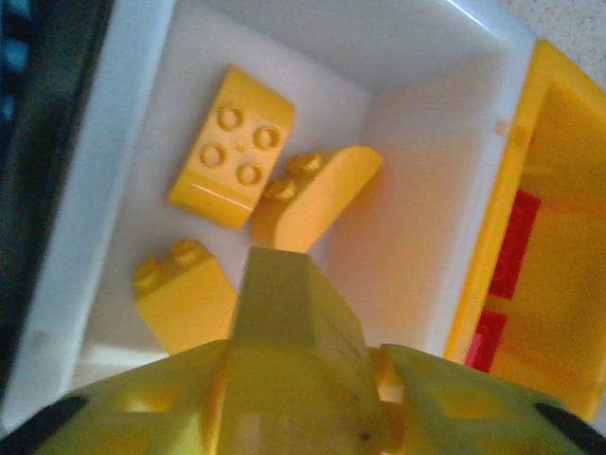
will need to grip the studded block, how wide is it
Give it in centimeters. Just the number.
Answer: 3.1
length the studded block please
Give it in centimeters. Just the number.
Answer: 5.8
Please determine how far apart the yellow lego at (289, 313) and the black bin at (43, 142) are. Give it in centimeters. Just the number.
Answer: 6.1
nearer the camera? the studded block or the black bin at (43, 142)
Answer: black bin
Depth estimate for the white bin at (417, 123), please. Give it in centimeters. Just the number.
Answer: 14.9
